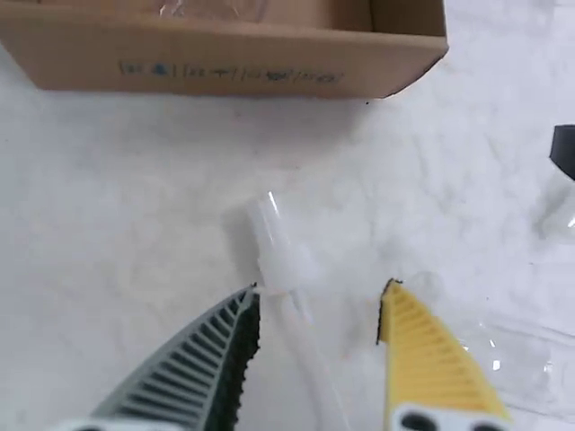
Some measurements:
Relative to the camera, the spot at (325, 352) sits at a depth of 18cm.
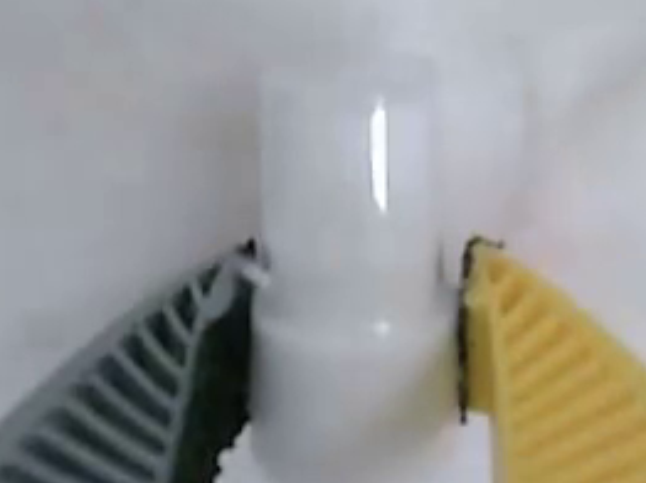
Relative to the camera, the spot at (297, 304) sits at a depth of 12cm.
